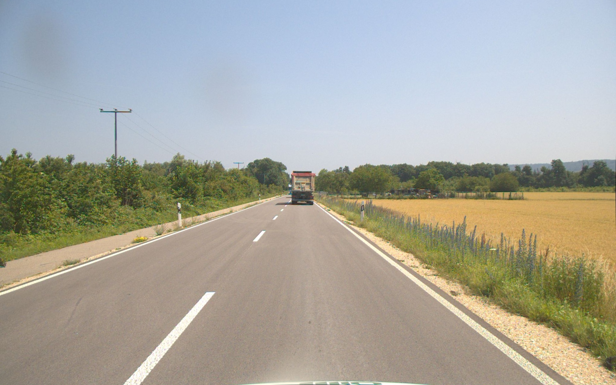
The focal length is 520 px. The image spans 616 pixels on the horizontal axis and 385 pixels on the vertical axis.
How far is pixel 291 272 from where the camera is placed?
9682 mm

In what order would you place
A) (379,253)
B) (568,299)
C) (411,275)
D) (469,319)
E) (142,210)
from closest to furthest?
(469,319) → (568,299) → (411,275) → (379,253) → (142,210)

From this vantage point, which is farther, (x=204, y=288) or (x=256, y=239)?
(x=256, y=239)

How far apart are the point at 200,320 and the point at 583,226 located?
94.8ft

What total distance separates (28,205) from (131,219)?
8.36 meters

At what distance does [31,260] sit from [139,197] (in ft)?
63.7

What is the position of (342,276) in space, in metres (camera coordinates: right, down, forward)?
(0.54, 1.51, 9.46)

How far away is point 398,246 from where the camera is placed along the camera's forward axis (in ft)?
50.6

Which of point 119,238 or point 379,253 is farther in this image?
point 119,238

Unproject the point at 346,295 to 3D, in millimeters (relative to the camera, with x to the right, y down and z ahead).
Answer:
(502, 1518, 7748)

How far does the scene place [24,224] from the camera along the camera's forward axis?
18.4 m

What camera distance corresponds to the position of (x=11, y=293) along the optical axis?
27.3 ft

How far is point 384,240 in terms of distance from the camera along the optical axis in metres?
17.1

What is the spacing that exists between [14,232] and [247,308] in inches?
587

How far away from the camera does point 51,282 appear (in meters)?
9.37

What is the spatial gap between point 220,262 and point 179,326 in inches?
212

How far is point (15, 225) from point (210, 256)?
8.47 m

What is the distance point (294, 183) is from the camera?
56.3 m

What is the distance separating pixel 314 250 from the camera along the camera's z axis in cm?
1356

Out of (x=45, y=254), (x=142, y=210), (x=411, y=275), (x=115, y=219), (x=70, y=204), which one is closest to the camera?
(x=411, y=275)

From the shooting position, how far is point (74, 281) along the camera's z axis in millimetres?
9332

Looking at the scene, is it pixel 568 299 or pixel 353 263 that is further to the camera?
pixel 353 263

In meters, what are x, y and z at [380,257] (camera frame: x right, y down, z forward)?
(1.57, 1.54, 12.19)
